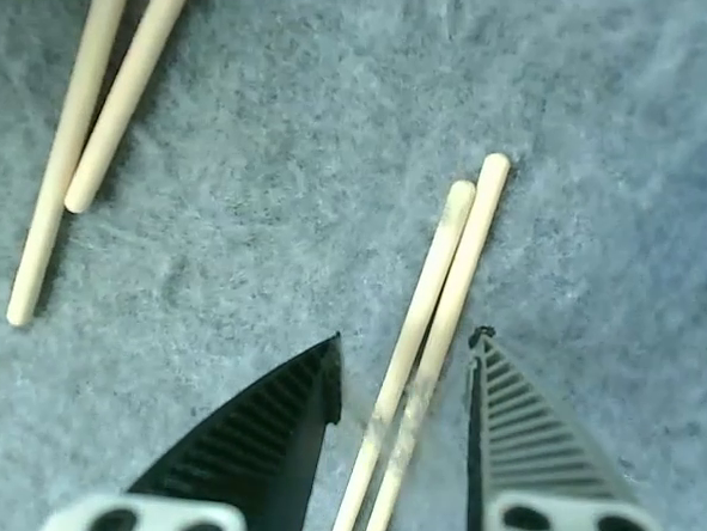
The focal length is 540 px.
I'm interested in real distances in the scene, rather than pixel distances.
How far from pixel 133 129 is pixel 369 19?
5.8 cm

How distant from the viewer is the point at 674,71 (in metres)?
0.112

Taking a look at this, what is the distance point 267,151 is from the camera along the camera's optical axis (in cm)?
12.4

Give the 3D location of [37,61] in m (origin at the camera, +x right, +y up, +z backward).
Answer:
(-0.068, 0.044, -0.118)

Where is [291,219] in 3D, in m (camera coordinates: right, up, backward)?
(-0.015, 0.011, -0.130)

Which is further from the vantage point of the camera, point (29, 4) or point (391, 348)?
point (391, 348)

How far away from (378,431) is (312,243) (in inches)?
2.37

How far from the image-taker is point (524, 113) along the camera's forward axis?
0.116 m

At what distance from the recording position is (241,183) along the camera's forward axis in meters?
0.127

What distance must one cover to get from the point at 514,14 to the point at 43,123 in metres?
0.105

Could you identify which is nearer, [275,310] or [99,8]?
[99,8]

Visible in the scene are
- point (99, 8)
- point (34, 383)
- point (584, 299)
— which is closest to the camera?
point (99, 8)

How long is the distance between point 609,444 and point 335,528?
8.7 centimetres

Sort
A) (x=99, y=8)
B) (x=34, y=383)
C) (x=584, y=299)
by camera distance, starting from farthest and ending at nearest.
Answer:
(x=34, y=383) > (x=584, y=299) > (x=99, y=8)

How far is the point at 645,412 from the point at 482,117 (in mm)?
95

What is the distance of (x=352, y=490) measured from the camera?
6.52 inches

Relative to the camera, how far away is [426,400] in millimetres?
150

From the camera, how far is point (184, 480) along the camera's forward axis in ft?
0.279

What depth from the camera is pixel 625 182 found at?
0.122m

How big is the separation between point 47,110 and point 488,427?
0.379 ft

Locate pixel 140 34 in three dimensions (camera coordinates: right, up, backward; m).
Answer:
(-0.043, 0.047, -0.111)

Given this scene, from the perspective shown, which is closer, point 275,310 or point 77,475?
point 275,310

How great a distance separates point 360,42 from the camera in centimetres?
11.3
